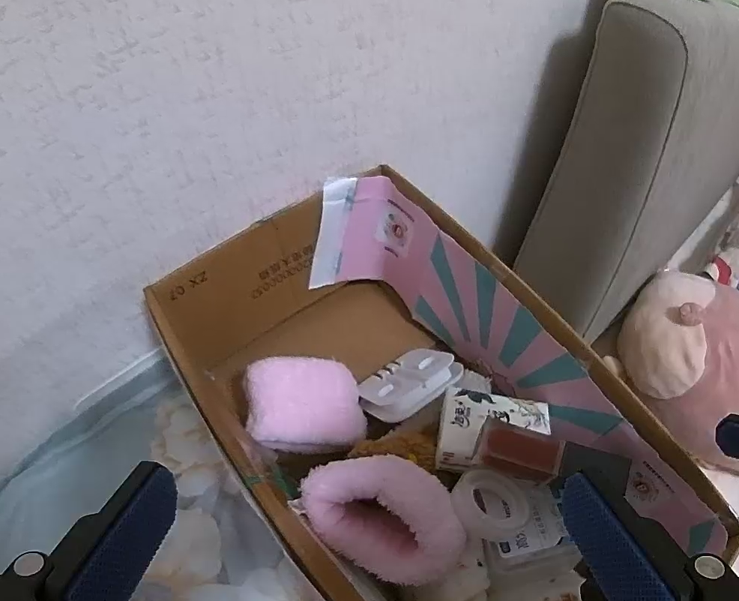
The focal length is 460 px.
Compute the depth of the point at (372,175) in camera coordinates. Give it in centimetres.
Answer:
The point at (372,175) sits about 32.3 centimetres away.
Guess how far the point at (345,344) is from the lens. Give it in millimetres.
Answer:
About 353 millimetres.
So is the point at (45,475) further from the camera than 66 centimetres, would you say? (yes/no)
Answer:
no
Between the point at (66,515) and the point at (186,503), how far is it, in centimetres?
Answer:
Roughly 10.1 centimetres in a straight line.
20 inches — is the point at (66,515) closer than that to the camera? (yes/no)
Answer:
yes
